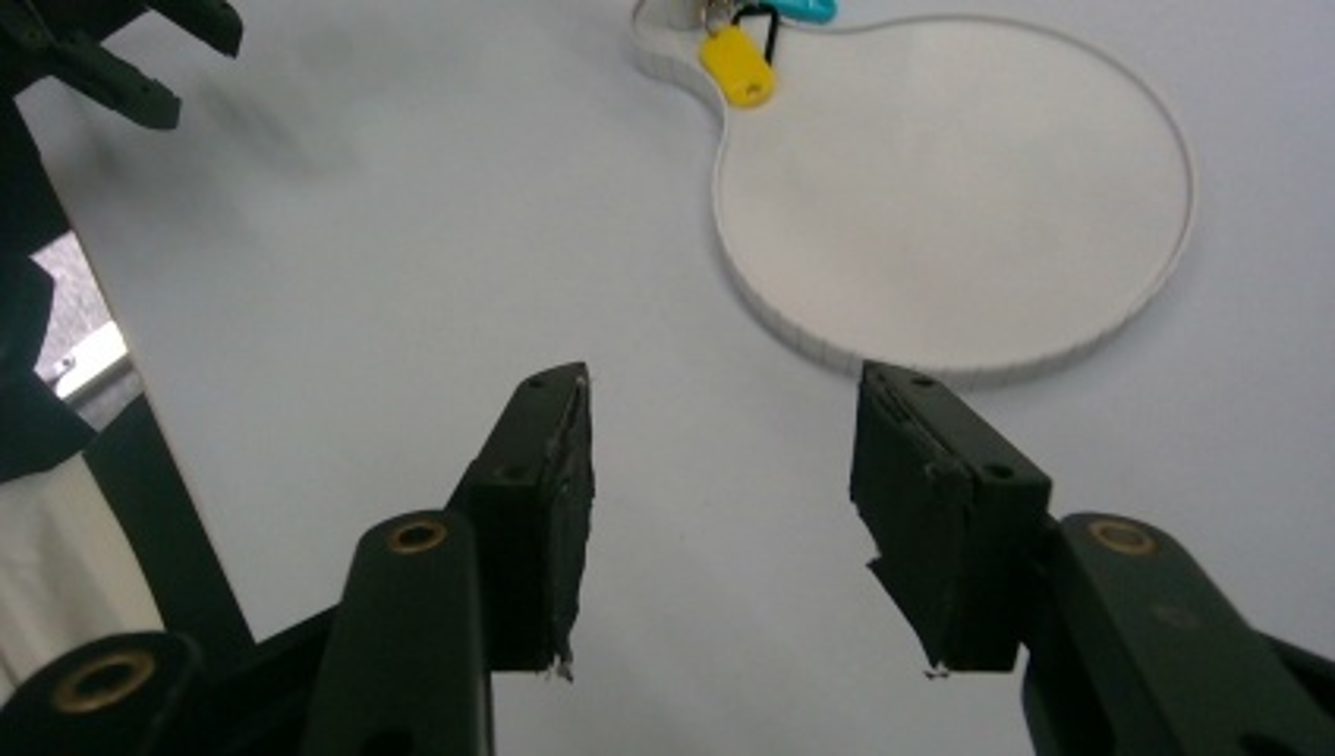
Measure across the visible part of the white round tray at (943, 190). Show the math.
Real size ≈ 16.8 cm
Edges: (714, 186), (1192, 211)
Size in pixels = √((1192 - 714)² + (211 - 186)²) = 479 px
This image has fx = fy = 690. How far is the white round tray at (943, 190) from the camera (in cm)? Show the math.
Distance = focal length · real size / size in pixels = 690 · 16.8 / 479 = 24.2 cm
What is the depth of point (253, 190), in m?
0.35
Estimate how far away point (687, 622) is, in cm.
22.1
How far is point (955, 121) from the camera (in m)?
0.27
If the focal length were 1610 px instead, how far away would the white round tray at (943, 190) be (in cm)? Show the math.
Distance = focal length · real size / size in pixels = 1610 · 16.8 / 479 = 56.5 cm
